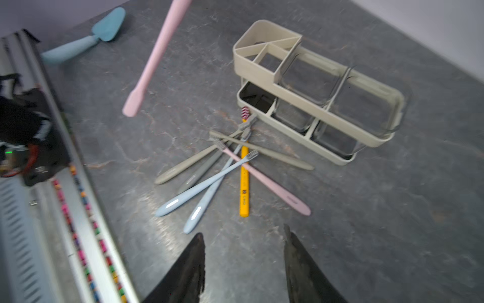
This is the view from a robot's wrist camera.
Query: nearest to the jaws — the yellow brush near column 244, row 174 or the grey brush near column 192, row 160?
Result: the yellow brush
Query: Is the pink toothbrush near column 278, row 190 left or right of the robot hand?
Result: right
Query: What's the range from the camera to the pink toothbrush near column 278, row 190 (centimetres)?
Result: 27.4cm
